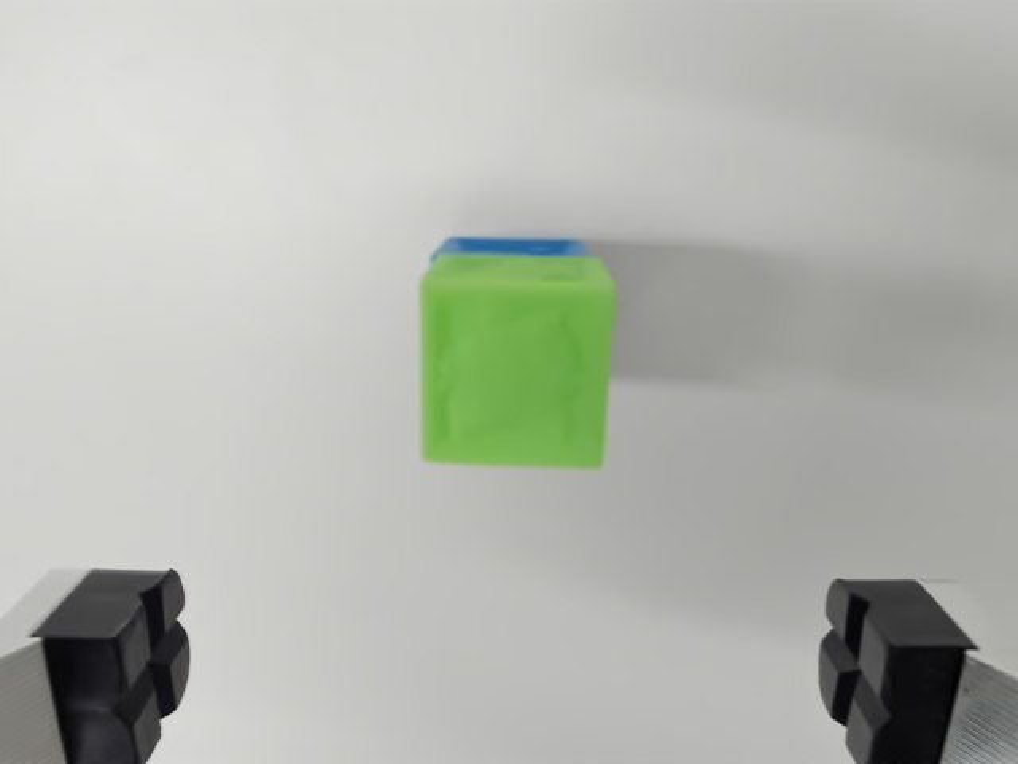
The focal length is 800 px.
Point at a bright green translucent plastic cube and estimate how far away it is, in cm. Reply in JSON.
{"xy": [517, 327], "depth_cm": 22.1}
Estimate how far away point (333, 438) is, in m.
0.346
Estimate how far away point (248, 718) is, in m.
0.386
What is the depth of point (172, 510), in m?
0.356
